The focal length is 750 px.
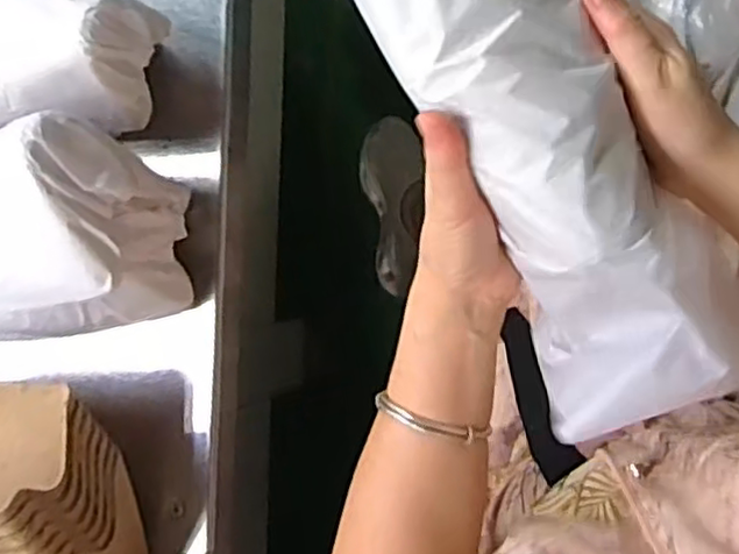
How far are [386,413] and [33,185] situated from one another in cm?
22.6

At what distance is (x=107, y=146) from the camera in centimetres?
45.6

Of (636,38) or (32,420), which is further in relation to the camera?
(32,420)

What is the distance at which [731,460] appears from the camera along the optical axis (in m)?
0.342

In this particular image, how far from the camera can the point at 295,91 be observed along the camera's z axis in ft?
3.573

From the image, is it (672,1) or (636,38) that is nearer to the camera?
(636,38)

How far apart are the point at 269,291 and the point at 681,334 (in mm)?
800

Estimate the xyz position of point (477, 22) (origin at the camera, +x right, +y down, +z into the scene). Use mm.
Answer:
(48, -113, 317)

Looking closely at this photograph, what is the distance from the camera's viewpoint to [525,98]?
318 mm

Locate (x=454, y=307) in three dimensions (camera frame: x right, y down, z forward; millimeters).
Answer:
(47, 15, 396)

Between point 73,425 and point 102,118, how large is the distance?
188 millimetres

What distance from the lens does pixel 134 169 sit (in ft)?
1.562

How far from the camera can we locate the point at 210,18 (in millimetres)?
561

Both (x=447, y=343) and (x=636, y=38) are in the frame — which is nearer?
(x=636, y=38)

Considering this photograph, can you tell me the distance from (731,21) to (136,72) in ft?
2.024

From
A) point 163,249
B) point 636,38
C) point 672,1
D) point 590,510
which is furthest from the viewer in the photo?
point 672,1

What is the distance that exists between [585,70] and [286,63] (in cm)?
80.4

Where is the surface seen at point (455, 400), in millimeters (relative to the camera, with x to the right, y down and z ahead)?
(49, 65, 410)

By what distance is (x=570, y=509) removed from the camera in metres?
0.407

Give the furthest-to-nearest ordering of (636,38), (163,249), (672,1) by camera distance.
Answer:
(672,1), (163,249), (636,38)

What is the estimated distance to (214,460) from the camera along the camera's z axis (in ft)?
1.831

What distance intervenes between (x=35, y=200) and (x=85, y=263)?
43 millimetres

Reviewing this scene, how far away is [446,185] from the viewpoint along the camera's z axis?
349mm
